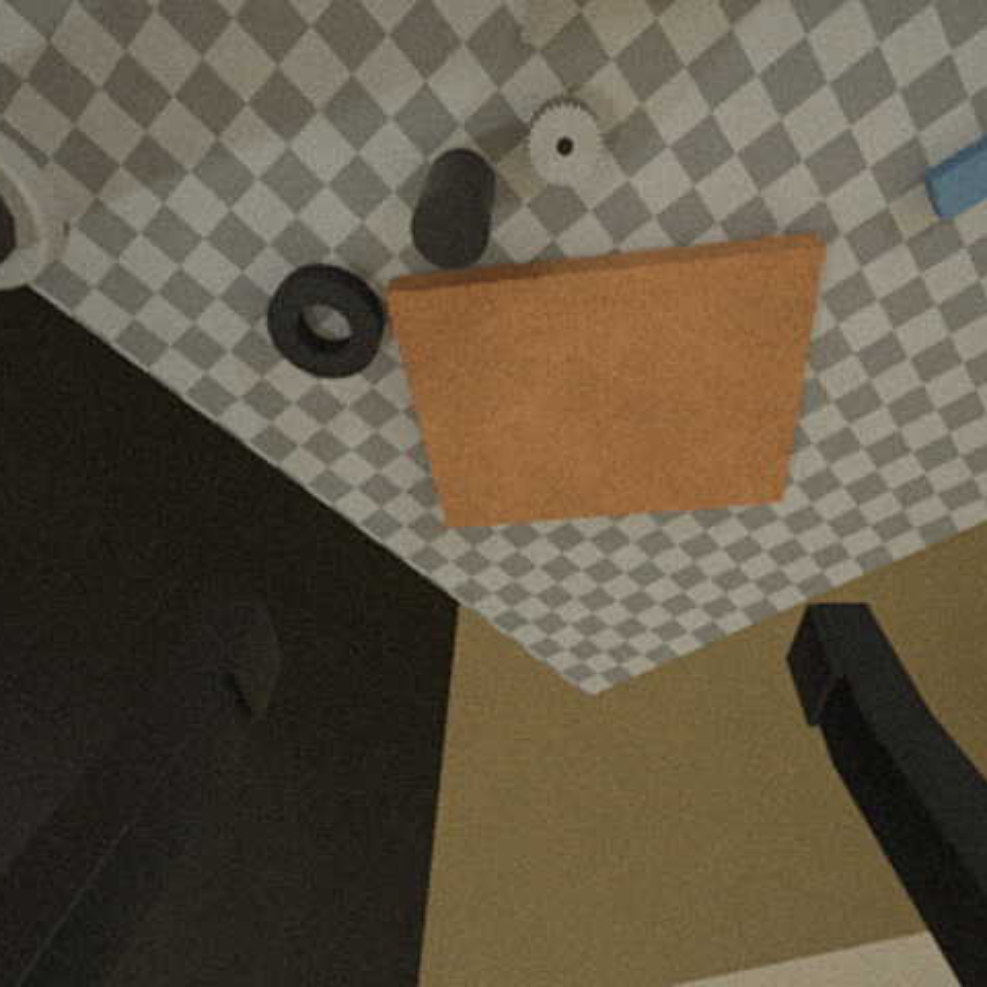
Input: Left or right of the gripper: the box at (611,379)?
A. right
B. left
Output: A
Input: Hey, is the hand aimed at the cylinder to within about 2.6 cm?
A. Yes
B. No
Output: B
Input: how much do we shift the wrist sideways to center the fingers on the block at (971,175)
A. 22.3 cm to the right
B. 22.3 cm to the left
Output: A
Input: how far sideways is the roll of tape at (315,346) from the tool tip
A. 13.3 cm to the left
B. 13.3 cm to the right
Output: A
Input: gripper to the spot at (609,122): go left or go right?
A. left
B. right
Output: B
